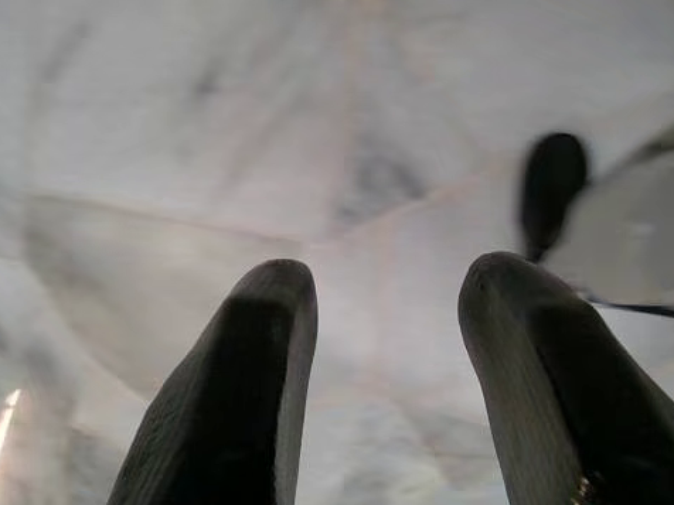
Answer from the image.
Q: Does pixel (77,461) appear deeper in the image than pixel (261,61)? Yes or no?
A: Yes.
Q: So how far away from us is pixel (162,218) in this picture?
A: 71 cm.
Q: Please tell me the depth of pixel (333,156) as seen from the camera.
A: 64 cm.
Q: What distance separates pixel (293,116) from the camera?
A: 64 cm.
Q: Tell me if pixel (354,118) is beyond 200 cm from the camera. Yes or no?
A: No.
